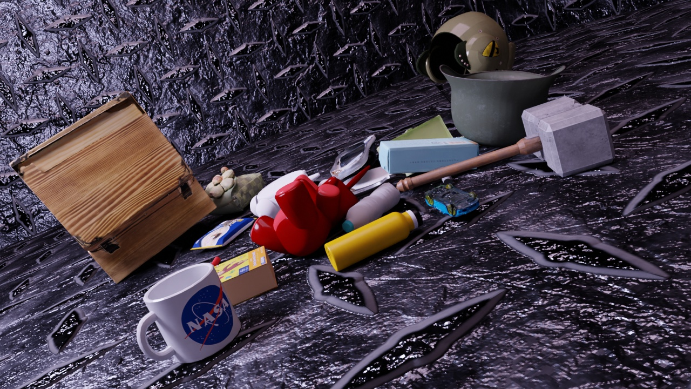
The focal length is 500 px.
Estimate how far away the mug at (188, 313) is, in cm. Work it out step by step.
Edges: (137, 343), (230, 301)
Real span parallel to the image plane ≈ 12.7 cm
Span in pixels = sqrt((230 - 137)^2 + (343 - 301)^2) = 102 px
Depth = focal length * real span / span in pixels = 500 * 12.7 / 102 = 62.3 cm
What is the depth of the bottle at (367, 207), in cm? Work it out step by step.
Edges: (342, 228), (397, 189)
Real span parallel to the image plane ≈ 11.5 cm
Span in pixels = sqrt((397 - 342)^2 + (228 - 189)^2) = 67 px
Depth = focal length * real span / span in pixels = 500 * 11.5 / 67 = 85.8 cm
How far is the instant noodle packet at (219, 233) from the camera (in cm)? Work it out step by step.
Edges: (191, 249), (254, 219)
Real span parallel to the image plane ≈ 15.2 cm
Span in pixels = sqrt((254 - 191)^2 + (249 - 219)^2) = 70 px
Depth = focal length * real span / span in pixels = 500 * 15.2 / 70 = 108.6 cm
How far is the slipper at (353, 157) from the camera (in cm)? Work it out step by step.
Edges: (330, 171), (375, 140)
Real span parallel to the image plane ≈ 13.1 cm
Span in pixels = sqrt((375 - 330)^2 + (171 - 140)^2) = 55 px
Depth = focal length * real span / span in pixels = 500 * 13.1 / 55 = 119.1 cm
